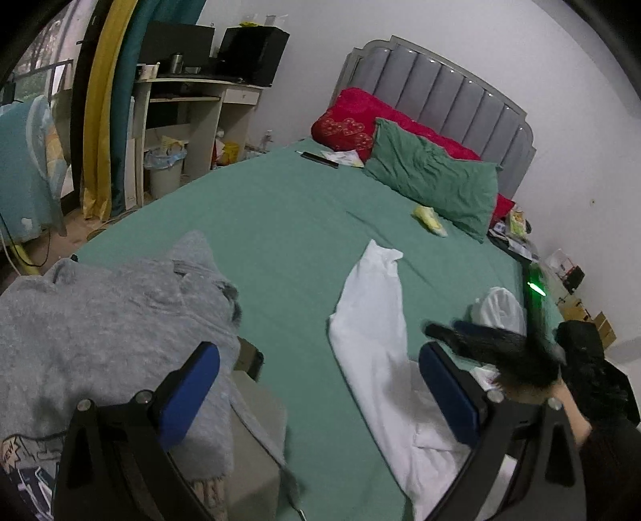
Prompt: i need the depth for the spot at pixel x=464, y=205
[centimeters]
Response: 90.6 centimeters

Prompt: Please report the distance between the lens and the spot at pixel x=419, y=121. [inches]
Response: 53.3 inches

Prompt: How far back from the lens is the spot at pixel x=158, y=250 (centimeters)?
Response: 31.7 centimeters

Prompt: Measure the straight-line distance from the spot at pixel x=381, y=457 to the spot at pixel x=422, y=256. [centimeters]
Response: 49.4 centimeters

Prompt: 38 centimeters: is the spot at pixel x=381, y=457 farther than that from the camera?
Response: no

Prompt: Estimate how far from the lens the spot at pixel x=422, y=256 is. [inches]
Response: 23.2 inches

